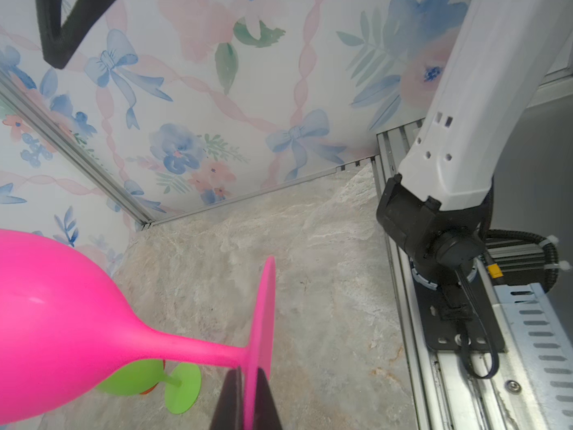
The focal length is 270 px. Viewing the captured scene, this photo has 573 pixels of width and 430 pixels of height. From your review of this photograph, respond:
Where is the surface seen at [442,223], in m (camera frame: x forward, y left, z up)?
(0.277, -0.140, -0.008)

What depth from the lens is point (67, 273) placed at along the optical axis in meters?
0.092

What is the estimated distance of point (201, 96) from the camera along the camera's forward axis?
556 mm

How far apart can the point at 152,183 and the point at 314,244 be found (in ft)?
1.710

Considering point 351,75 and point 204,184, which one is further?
point 204,184

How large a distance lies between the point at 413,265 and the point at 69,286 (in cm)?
39.7

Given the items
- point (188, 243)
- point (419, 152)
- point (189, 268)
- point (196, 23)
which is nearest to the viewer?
point (419, 152)

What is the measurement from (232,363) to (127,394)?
33.3 centimetres

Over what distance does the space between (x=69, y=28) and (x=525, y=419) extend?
1.504ft

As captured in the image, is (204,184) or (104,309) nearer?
(104,309)

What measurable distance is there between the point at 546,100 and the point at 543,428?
17.00 inches

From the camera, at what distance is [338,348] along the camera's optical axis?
375 millimetres

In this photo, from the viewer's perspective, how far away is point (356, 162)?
0.603 m

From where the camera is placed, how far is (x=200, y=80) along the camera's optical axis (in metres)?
0.532

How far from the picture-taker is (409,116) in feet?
1.876

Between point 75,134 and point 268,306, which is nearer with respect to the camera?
point 268,306

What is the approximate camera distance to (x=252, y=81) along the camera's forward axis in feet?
1.737

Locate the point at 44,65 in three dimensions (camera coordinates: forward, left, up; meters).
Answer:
(0.524, 0.520, 0.301)

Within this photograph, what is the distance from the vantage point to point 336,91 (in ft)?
1.767

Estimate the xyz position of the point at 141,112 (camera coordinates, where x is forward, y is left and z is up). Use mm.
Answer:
(588, 331, 219)

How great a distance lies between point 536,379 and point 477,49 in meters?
0.284

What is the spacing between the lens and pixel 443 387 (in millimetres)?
314

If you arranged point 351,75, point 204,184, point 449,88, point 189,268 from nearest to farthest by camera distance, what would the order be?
point 449,88 → point 351,75 → point 189,268 → point 204,184
